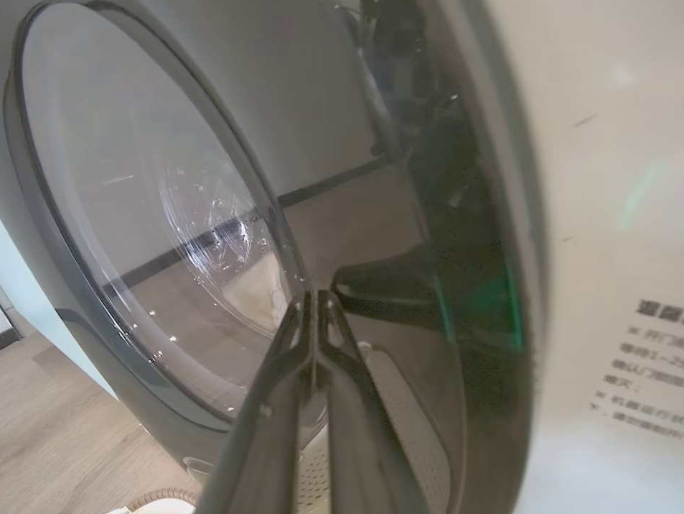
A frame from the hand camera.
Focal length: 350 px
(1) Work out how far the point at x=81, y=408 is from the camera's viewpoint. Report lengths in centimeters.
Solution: Looks like 68.4 cm.
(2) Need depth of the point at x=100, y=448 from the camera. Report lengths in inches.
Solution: 23.9 in, roughly.
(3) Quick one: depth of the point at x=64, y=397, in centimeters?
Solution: About 70.8 cm.
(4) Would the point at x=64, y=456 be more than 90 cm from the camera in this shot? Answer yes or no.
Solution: No
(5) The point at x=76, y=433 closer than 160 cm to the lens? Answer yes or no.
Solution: Yes
